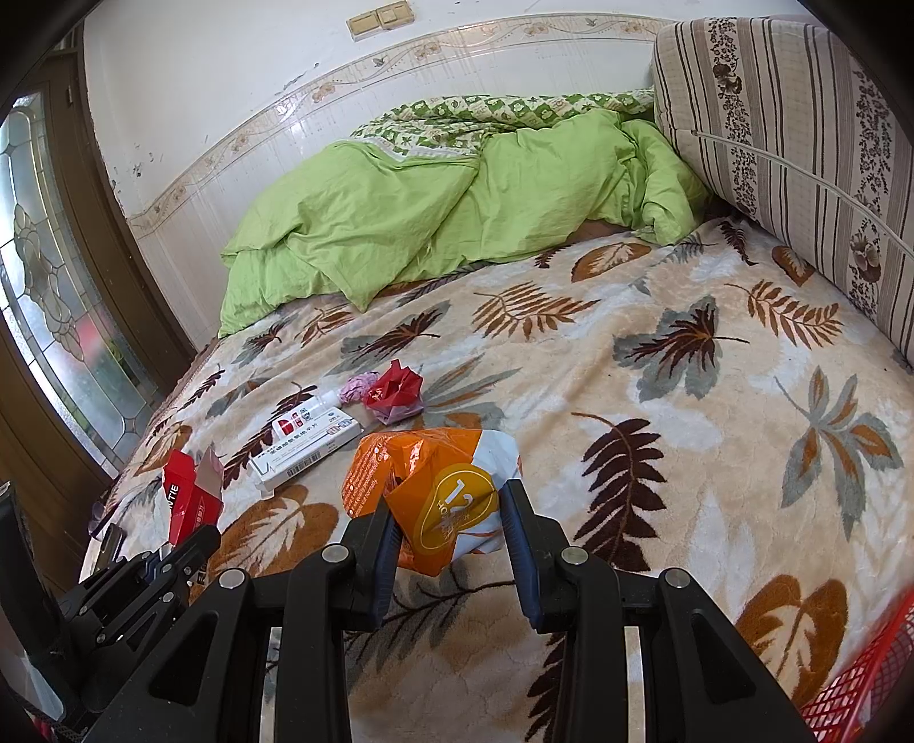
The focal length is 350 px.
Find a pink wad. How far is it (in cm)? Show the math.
Position in the image: (356, 386)
Edges: (342, 403), (372, 371)
Span in the image = sqrt((372 - 342)**2 + (403 - 371)**2) = 44 px
True span ~ 4.8 cm
Depth = focal length * true span / span in the image = 350 * 4.8 / 44 = 38.2 cm
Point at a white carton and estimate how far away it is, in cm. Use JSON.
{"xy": [305, 452], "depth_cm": 29.6}
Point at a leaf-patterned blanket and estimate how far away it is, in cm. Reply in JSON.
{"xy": [685, 429], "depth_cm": 21.1}
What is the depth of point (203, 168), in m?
0.724
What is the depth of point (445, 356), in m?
0.387
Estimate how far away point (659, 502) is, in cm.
17.8
